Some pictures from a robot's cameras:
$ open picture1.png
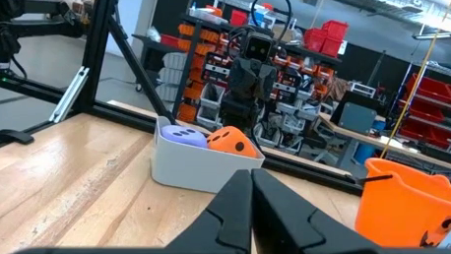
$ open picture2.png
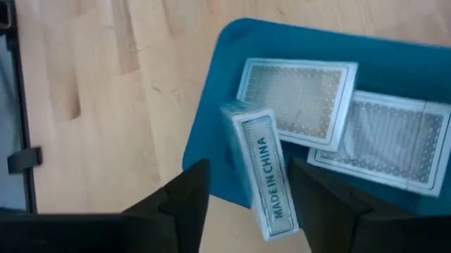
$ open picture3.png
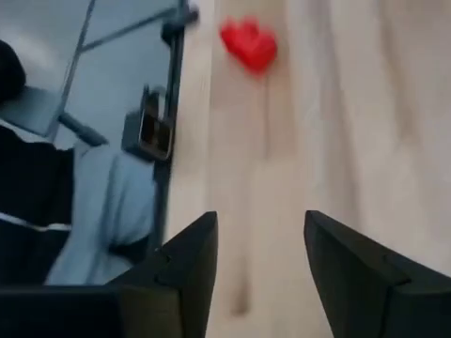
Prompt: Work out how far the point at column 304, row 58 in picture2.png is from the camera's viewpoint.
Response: Looking through the camera, the point at column 304, row 58 in picture2.png is about 18 centimeters away.

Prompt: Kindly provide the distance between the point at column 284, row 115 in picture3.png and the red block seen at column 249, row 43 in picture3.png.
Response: The distance separating the point at column 284, row 115 in picture3.png and the red block seen at column 249, row 43 in picture3.png is roughly 8 centimeters.

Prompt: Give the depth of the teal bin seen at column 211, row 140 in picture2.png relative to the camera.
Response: From the lens, the teal bin seen at column 211, row 140 in picture2.png is about 17 centimeters away.

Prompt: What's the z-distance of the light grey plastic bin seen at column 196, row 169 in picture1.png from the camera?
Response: The photo places the light grey plastic bin seen at column 196, row 169 in picture1.png at a depth of 53 centimeters.

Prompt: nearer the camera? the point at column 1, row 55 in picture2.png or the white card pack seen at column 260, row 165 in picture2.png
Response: Out of the point at column 1, row 55 in picture2.png and the white card pack seen at column 260, row 165 in picture2.png, closest to the camera is the white card pack seen at column 260, row 165 in picture2.png.

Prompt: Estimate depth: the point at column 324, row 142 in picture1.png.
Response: Seen from the camera, the point at column 324, row 142 in picture1.png lies at a depth of 384 centimeters.

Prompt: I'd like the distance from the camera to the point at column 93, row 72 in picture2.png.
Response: The estimated depth of the point at column 93, row 72 in picture2.png from the camera is 28 centimeters.

